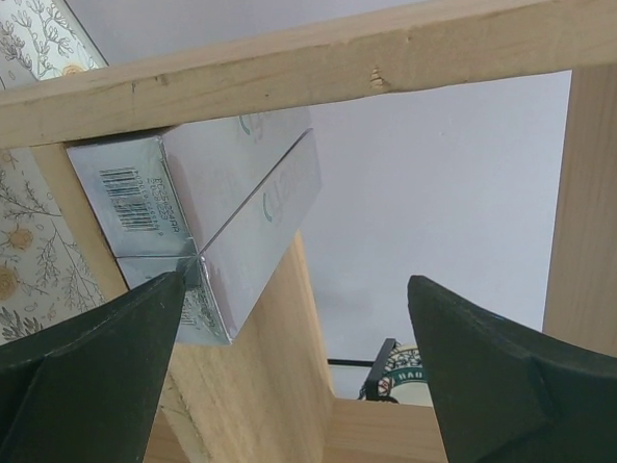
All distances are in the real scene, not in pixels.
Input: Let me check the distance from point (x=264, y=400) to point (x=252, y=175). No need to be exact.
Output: Looks like 17 cm.
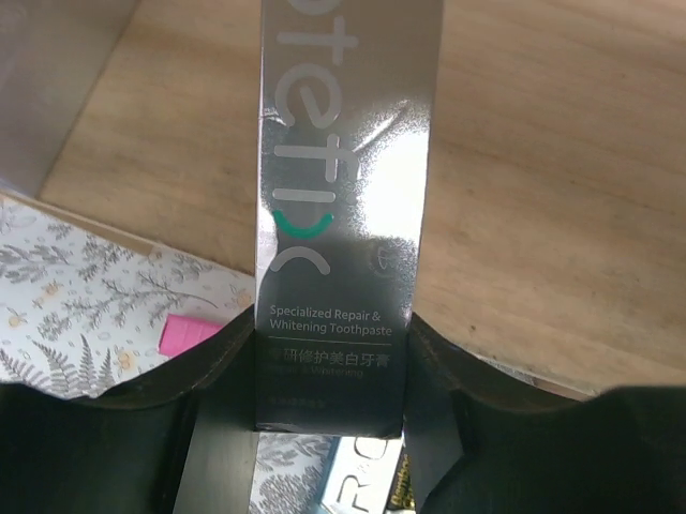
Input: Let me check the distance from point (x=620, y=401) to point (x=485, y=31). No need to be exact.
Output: Looks like 20 cm.
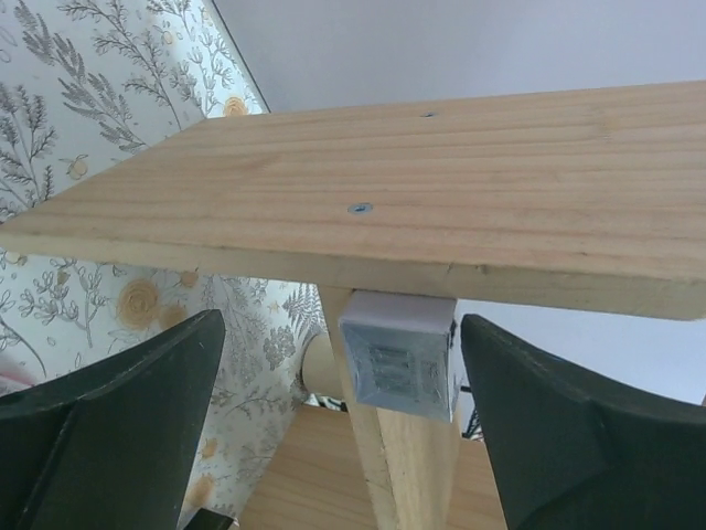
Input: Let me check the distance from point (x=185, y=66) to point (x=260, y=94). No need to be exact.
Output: Looks like 12 cm.
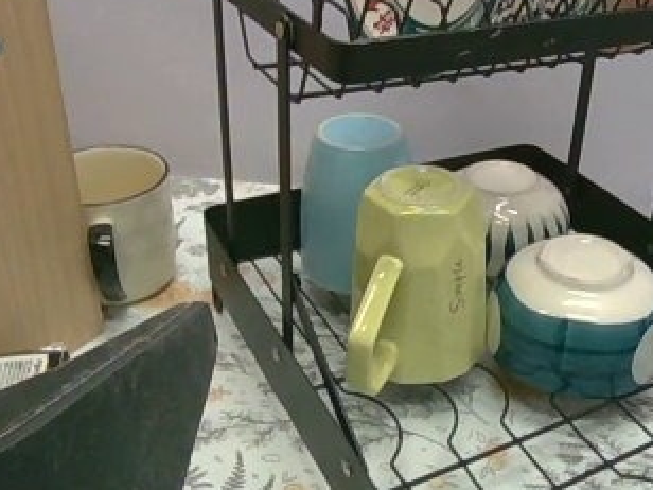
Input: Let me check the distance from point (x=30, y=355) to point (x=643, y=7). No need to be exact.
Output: Looks like 39 cm.
